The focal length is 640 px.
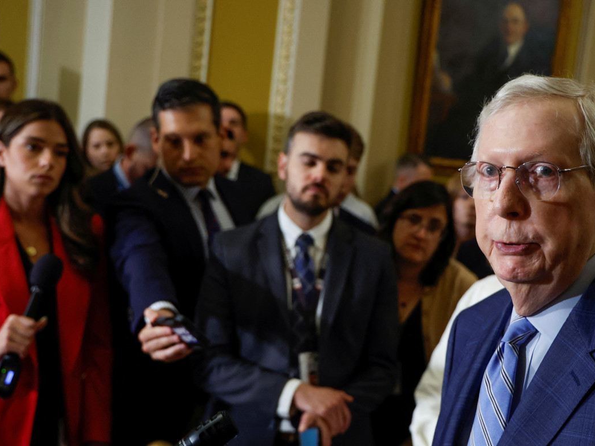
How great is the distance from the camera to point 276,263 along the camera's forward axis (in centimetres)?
244

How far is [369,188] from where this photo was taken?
21.2 feet

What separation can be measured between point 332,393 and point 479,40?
226 inches

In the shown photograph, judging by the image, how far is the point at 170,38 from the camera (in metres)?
5.29

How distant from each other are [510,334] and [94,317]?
1.73 metres

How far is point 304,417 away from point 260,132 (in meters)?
3.88

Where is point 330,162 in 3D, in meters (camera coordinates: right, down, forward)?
(0.14, -0.25, 2.66)

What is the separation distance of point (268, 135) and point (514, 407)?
4649 mm

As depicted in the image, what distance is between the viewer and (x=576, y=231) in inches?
47.7

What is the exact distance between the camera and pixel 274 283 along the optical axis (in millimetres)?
2413

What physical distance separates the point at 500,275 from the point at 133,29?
4.54 meters

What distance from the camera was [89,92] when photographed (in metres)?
5.17

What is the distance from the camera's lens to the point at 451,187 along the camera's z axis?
16.8 ft

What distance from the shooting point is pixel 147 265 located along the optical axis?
233cm

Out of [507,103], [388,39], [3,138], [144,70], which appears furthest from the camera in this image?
[388,39]

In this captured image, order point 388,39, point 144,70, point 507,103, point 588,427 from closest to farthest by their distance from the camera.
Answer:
point 588,427, point 507,103, point 144,70, point 388,39

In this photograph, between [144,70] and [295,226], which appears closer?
[295,226]

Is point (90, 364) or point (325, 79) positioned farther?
point (325, 79)

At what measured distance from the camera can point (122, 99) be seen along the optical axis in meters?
5.12

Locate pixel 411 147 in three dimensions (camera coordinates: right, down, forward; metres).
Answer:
(1.24, -0.83, 6.96)

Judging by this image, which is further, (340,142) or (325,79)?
(325,79)

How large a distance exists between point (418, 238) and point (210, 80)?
3031mm

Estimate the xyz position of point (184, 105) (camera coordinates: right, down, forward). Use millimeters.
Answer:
(-493, -513, 2788)
